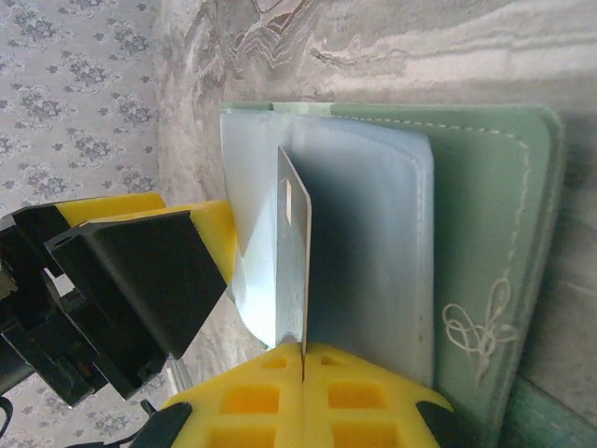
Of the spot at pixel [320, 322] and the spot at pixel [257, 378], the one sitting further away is the spot at pixel [320, 322].
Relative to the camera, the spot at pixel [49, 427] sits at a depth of 56.4 cm.
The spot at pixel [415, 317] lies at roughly 7.4 cm from the camera.
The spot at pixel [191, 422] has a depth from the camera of 5.9 cm.
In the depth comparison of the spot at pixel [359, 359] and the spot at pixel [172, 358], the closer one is the spot at pixel [359, 359].
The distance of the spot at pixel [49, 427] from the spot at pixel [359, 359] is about 69.3 cm.
